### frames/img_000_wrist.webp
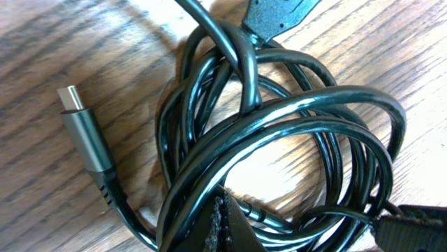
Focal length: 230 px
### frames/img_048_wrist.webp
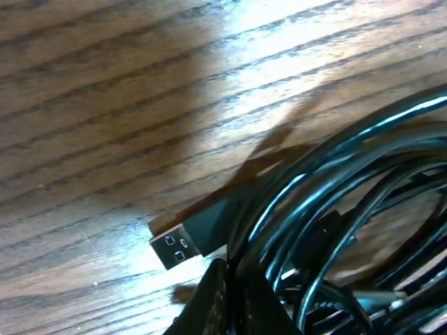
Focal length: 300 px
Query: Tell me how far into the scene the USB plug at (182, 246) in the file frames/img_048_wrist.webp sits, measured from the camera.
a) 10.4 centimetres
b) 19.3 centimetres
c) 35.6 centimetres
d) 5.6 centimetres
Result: a) 10.4 centimetres
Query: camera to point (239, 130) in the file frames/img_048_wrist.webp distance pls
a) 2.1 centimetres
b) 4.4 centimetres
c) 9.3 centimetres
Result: c) 9.3 centimetres
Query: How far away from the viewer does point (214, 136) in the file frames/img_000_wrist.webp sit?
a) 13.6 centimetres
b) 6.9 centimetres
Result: b) 6.9 centimetres
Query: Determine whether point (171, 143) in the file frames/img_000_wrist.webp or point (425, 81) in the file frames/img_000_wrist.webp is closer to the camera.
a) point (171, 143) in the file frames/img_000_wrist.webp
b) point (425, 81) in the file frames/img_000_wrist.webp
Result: a) point (171, 143) in the file frames/img_000_wrist.webp
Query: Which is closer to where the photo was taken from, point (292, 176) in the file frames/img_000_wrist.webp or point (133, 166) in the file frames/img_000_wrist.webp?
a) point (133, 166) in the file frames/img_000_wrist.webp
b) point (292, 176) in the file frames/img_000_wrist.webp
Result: a) point (133, 166) in the file frames/img_000_wrist.webp
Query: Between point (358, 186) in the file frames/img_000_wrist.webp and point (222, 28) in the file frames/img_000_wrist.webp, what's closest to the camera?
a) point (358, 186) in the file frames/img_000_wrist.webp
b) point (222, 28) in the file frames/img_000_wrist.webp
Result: b) point (222, 28) in the file frames/img_000_wrist.webp
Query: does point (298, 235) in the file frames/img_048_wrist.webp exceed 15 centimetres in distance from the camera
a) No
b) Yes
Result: a) No
